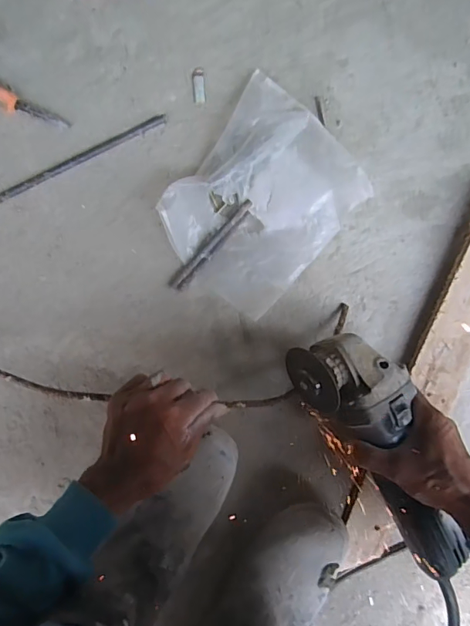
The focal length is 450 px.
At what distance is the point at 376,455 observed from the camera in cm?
42.2

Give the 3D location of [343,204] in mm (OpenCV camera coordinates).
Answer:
(107, -107, 478)

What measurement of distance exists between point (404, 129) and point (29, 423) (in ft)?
1.685

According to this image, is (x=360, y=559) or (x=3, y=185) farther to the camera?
(x=360, y=559)

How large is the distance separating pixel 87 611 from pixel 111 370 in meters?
0.251

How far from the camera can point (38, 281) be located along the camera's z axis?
458 mm

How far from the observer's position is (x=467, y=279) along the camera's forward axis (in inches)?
19.85

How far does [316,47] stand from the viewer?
499 millimetres

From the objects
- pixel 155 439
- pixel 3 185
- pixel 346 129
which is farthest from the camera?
pixel 346 129

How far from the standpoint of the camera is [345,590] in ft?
1.694

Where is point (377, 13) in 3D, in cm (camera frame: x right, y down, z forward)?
(14.2, -30.4, 50.6)

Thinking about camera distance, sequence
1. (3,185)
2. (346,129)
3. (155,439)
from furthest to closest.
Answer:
(346,129) → (3,185) → (155,439)

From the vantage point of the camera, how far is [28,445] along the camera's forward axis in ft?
1.509

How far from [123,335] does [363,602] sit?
426 millimetres

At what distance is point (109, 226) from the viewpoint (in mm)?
471

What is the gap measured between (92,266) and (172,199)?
0.113m

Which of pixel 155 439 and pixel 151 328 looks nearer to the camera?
pixel 155 439

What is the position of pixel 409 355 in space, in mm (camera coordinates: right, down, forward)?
(195, 50, 524)

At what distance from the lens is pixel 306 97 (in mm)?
497

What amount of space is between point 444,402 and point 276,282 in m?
0.232

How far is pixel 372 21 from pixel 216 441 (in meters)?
0.460

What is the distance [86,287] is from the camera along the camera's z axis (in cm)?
47.0

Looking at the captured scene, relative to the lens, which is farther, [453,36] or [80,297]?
[453,36]
